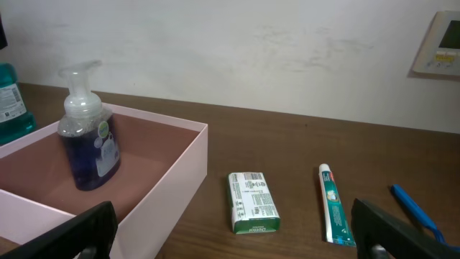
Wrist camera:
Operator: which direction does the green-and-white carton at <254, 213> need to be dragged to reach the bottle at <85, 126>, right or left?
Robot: Left
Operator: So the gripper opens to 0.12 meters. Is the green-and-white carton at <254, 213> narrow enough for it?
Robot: Yes
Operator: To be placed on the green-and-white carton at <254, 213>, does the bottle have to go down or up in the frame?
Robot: Down
